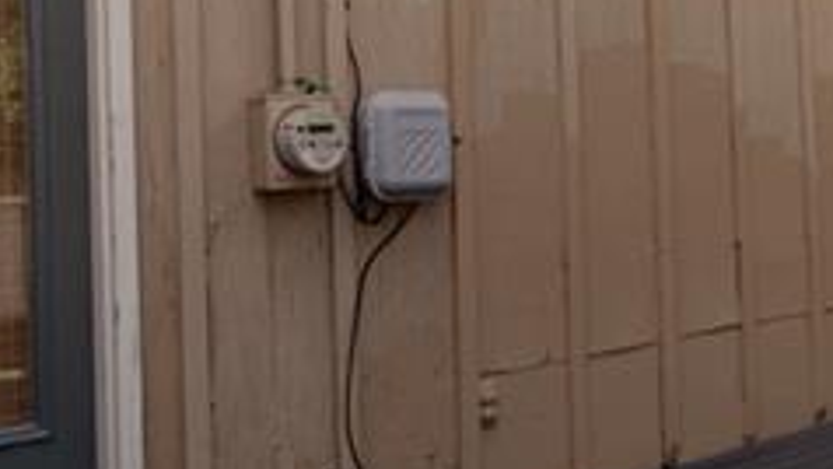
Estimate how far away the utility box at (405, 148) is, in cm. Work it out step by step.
Edge pixels: (405, 89), (405, 205)
Real span ≈ 30.1 cm
Span in pixels = 205 - 89 = 116 px
Focal length ≈ 1190 px
Depth = focal length * real span / span in pixels = 1190 * 30.1 / 116 = 308.8 cm
